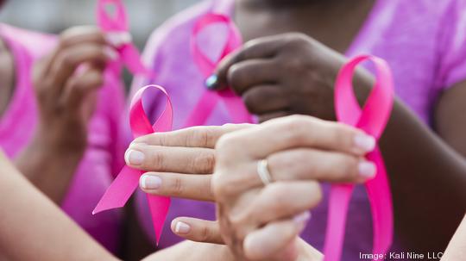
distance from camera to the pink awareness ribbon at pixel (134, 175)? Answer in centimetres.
71.6
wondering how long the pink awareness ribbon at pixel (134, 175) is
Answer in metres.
0.120
